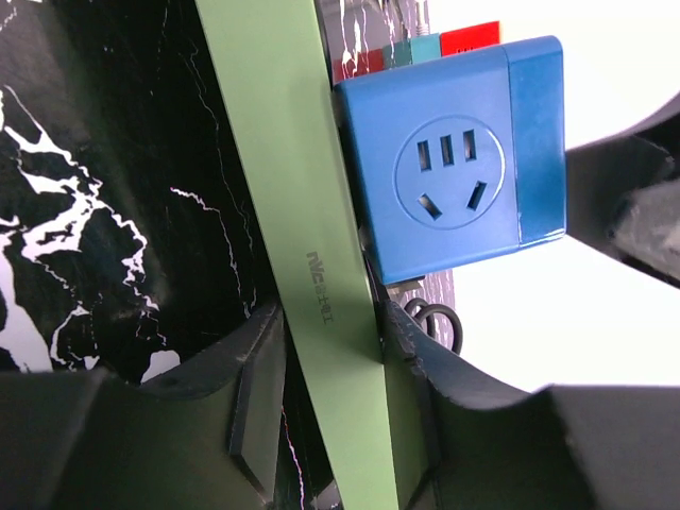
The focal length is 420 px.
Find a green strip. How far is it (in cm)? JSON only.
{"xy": [266, 41], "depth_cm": 10.3}
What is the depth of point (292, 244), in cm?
12.1
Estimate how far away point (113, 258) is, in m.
0.098
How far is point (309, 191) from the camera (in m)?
0.117
